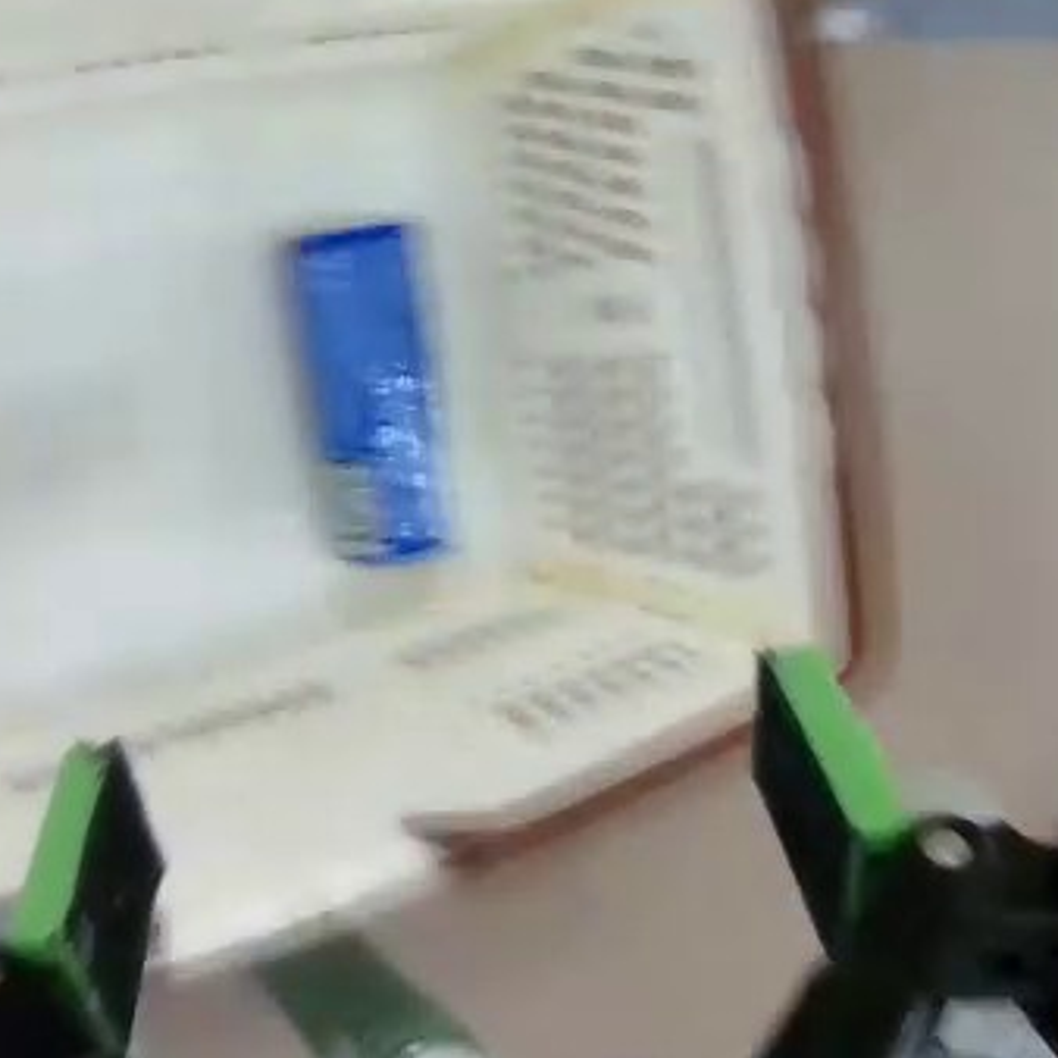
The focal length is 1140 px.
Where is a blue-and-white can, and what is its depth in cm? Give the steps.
Location: (370, 389)
Edges: (345, 223), (394, 564)
Apparent size = √((394 − 345)² + (564 − 223)²) = 345 px
Actual size ≈ 14.0 cm
Distance = focal length × actual size / apparent size = 1140 × 14.0 / 345 = 46.3 cm
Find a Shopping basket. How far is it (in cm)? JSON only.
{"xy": [809, 239], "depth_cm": 31.5}
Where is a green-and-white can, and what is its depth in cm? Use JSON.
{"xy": [370, 1031], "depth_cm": 37.4}
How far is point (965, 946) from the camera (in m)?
0.086
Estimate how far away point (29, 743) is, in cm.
40.4
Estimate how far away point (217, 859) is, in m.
0.288
